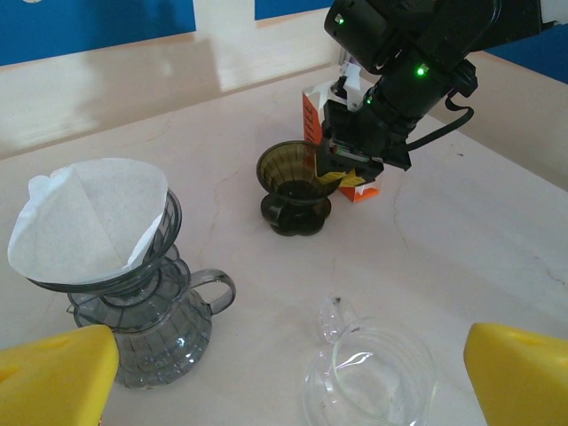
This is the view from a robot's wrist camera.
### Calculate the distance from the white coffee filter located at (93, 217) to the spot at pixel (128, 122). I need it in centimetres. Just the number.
44.2

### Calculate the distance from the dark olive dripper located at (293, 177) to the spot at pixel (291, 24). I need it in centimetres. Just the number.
43.3

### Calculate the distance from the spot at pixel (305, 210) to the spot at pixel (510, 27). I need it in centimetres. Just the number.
28.0

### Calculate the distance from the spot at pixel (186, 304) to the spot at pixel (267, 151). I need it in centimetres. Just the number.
21.8

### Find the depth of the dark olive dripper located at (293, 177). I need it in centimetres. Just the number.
47.9

